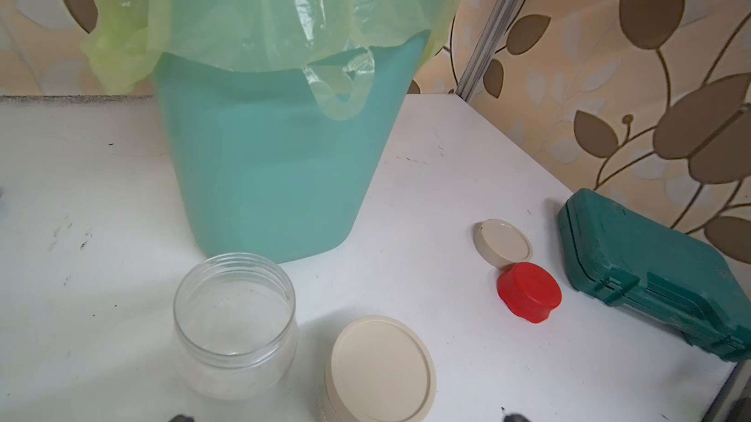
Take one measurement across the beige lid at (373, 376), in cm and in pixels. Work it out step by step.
Real span ~ 7.9 cm
Edges: (326, 376), (434, 376)
Apparent span = 434 - 326 = 108 px
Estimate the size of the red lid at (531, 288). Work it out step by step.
Real span ~ 7.0 cm
Edges: (510, 310), (548, 272)
Apparent span = sqrt((548 - 510)**2 + (310 - 272)**2) = 54 px
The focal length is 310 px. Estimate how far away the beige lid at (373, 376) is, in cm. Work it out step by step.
Distance = focal length * real span / apparent span = 310 * 7.9 / 108 = 22.7 cm
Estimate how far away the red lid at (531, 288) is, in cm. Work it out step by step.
Distance = focal length * real span / apparent span = 310 * 7.0 / 54 = 40.2 cm
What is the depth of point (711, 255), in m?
0.474
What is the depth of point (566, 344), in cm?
37.2
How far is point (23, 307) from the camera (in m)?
0.253
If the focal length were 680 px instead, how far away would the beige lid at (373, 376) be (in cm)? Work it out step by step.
Distance = focal length * real span / apparent span = 680 * 7.9 / 108 = 49.7 cm
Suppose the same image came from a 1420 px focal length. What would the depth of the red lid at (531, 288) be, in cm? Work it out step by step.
Distance = focal length * real span / apparent span = 1420 * 7.0 / 54 = 184.1 cm
